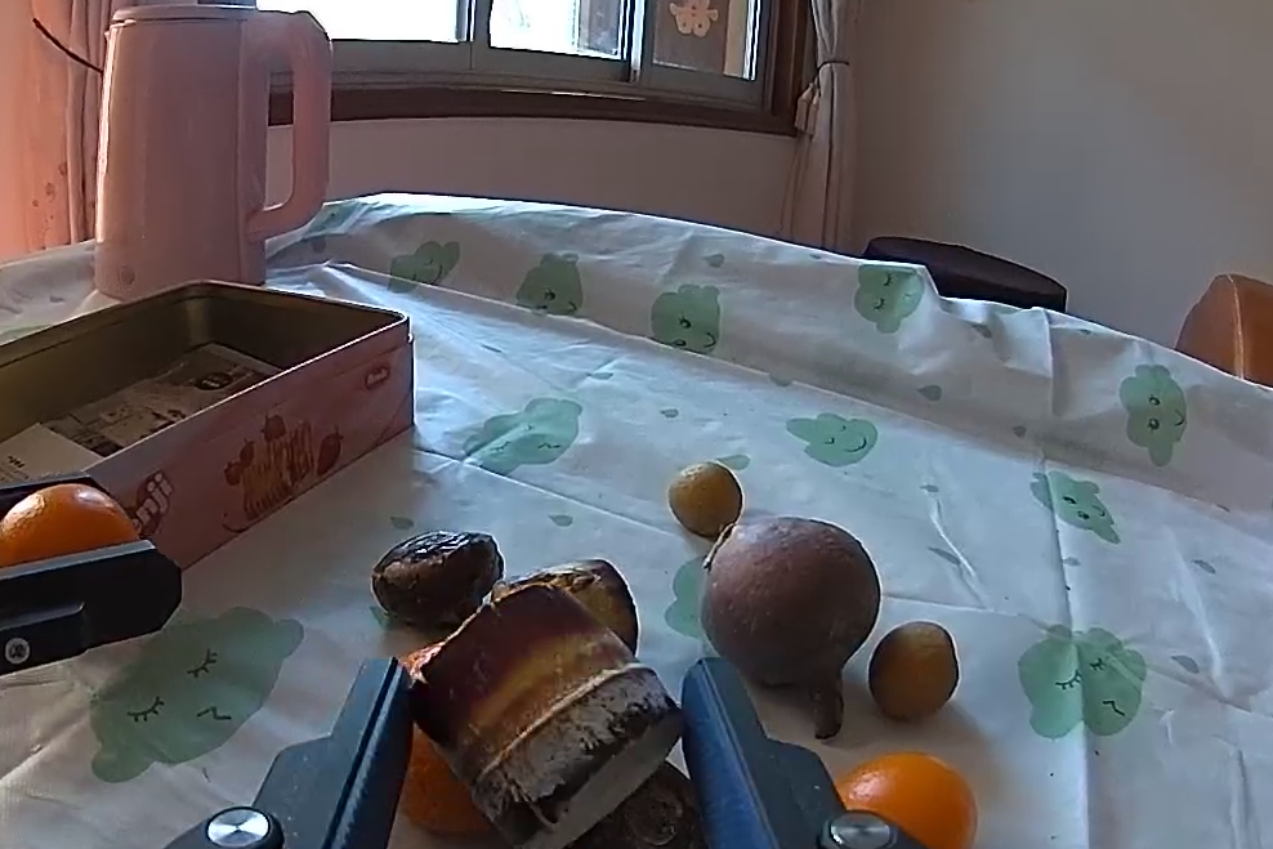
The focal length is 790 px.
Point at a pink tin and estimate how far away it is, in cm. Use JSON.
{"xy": [222, 476], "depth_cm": 24.8}
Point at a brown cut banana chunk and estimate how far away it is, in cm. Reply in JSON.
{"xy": [545, 705], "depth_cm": 10.5}
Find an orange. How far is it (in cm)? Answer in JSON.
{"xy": [63, 524], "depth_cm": 13.8}
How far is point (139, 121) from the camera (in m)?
0.46
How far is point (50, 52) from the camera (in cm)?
84.2
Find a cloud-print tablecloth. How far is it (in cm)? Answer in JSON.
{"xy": [1112, 615], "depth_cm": 23.2}
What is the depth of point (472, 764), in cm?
10.7
